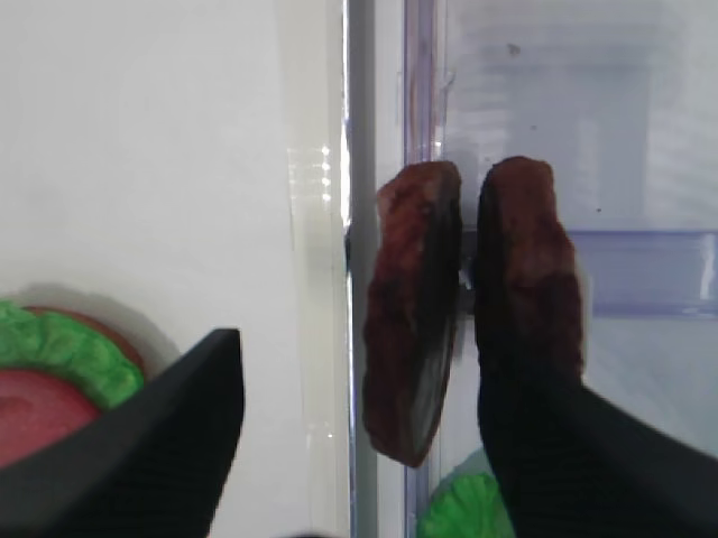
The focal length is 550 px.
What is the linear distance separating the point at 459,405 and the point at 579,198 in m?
0.097

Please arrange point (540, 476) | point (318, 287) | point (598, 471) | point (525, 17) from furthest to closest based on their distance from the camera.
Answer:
point (318, 287), point (525, 17), point (540, 476), point (598, 471)

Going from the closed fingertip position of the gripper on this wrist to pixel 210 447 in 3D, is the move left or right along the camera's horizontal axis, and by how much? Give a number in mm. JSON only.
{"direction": "left", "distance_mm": 27}

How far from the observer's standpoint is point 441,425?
0.234m

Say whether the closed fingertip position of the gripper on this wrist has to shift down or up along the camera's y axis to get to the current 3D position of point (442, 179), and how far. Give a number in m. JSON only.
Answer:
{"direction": "up", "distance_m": 0.045}

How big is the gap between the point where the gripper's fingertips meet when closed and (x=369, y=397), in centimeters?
1.7

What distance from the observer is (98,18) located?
210mm

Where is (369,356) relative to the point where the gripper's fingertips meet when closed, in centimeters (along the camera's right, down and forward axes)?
(0.2, 0.1, 1.1)

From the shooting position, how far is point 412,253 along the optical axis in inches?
5.09

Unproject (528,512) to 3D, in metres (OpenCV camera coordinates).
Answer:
(0.028, 0.044, 0.093)

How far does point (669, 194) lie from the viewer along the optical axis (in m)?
0.207

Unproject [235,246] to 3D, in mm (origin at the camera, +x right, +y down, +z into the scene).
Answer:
(-52, -2, 224)

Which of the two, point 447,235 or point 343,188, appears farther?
point 343,188

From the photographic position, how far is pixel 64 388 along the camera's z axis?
0.211 m

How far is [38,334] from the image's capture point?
21.3 cm

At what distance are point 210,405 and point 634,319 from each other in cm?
17.9

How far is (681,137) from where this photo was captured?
0.203 meters

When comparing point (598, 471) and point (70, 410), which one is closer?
point (598, 471)

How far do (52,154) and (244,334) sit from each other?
105mm

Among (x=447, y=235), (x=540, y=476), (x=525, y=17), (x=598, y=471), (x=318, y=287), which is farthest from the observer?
(x=318, y=287)

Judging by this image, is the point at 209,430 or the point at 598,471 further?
the point at 209,430

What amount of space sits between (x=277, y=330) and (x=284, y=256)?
0.105ft

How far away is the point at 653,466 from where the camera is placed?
6.7 cm

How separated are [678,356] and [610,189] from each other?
0.073m

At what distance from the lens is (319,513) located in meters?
0.244

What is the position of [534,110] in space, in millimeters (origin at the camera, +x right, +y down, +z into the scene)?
(64, -53, 206)

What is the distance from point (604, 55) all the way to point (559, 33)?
1.8 cm
